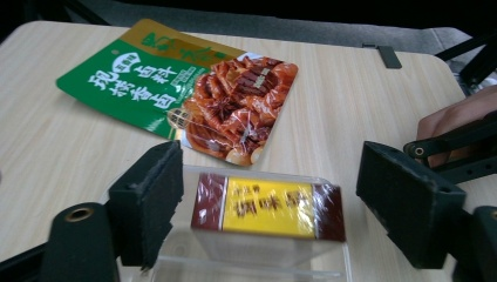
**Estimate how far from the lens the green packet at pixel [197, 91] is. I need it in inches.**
Roughly 11.4 inches

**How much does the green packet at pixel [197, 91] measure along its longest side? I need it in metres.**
Roughly 0.233 metres

